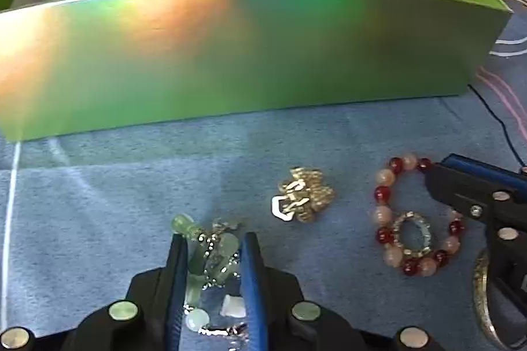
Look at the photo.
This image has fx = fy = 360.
### If the camera rolled a full turn around its lens axis, which side of the image would the cloth at (415,225) be on, left or right?
right

### Sliding the camera sideways to get the cloth at (415,225) out of the shot quickest, which way should it move, left or right?
left

